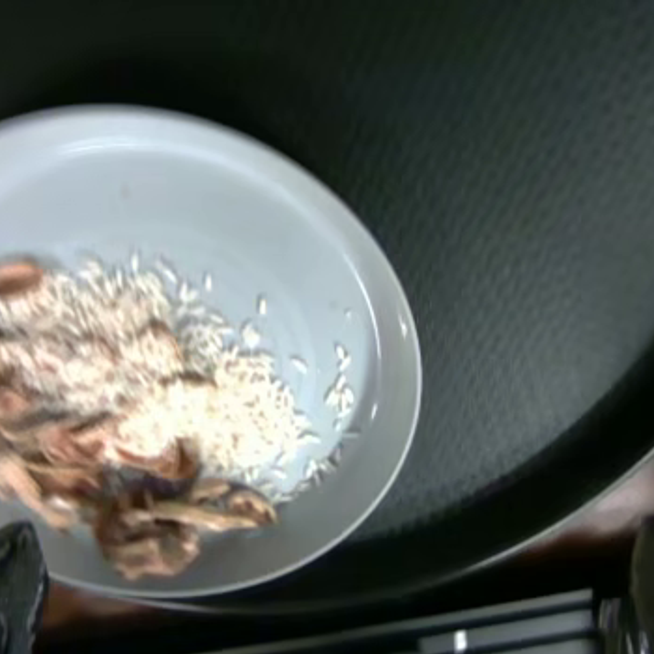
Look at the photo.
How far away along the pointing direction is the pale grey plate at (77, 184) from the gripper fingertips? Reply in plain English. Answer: Something like 12.0 cm.
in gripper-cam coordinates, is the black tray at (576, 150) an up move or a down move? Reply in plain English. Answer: It has to go up to point at the black tray.
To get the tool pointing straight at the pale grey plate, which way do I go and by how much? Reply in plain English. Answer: Shift 8.3 cm left and 3.2 cm up.
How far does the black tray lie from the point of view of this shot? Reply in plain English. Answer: The depth is 20.0 cm.
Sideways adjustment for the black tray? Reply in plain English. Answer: Should be 7.8 cm right.
